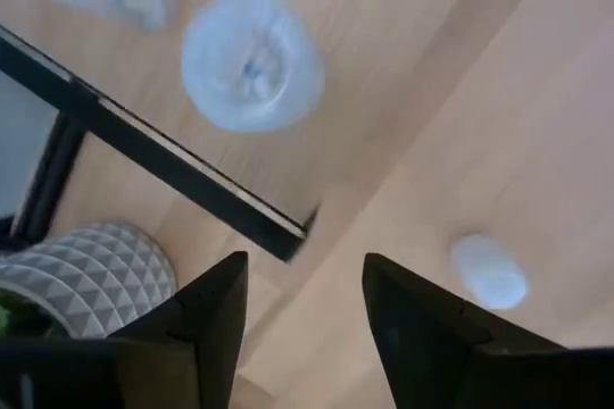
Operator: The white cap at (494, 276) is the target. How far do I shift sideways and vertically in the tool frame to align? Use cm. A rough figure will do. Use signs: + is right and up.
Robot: 13, -7
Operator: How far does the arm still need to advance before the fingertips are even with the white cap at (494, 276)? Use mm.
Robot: 110
